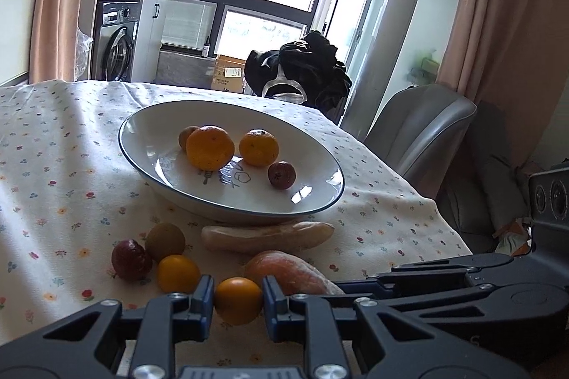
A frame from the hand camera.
Input: Before I do anything, I need to know how wide the dark red fruit located at (x=131, y=261) is. I need it in centimetres. Answer in JSON.
Output: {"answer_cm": 2.5}
Input: Pick the farther one: the small orange fruit located at (x=237, y=300) or the dark red fruit located at (x=131, y=261). Answer in JSON.
Output: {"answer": "dark red fruit"}
Input: Tell me the distance between the dark red fruit located at (x=131, y=261) and the white bowl located at (x=237, y=195). I need it in centimetres. Answer in JSON.
Output: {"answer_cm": 12.7}
